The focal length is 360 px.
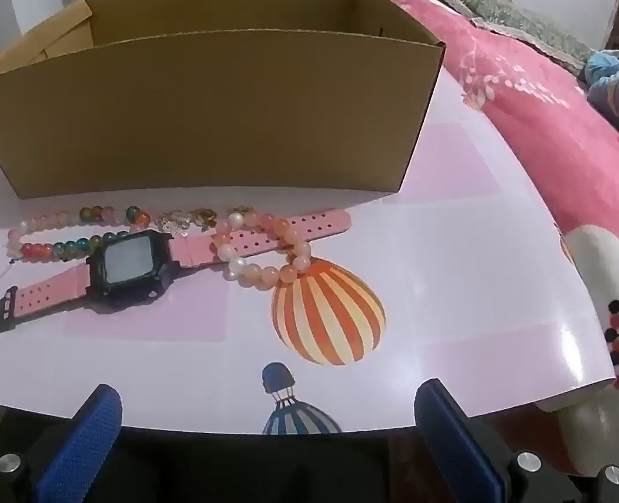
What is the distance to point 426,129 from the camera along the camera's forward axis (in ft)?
0.966

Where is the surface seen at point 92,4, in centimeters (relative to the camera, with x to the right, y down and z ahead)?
(-21.9, -27.8, 27.1)

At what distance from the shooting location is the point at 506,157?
10.83 inches

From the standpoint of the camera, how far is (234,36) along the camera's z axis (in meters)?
0.152

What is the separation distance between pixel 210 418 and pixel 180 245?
0.098 meters

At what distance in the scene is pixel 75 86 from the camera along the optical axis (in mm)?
158

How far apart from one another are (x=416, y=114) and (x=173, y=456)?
22.3 cm

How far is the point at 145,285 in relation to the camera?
0.568 ft

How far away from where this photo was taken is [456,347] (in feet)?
0.593

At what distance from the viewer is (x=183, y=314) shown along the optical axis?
18.0 cm

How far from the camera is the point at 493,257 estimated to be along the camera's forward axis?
21.3 cm

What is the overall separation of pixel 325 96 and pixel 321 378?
14.7cm

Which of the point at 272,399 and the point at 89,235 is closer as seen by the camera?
the point at 272,399

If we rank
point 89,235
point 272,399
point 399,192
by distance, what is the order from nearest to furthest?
point 272,399
point 89,235
point 399,192

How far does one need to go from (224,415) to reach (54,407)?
0.299 ft

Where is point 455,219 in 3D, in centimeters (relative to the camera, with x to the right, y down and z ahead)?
(10.0, -2.3, 23.4)

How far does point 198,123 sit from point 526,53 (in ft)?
2.165

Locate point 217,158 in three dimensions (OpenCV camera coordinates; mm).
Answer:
(-56, -60, 219)

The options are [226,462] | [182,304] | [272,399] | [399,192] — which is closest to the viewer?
[226,462]

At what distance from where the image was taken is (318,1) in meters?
0.313

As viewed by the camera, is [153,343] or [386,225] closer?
[153,343]

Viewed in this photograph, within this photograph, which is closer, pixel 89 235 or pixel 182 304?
pixel 182 304

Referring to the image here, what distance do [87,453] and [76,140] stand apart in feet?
0.639
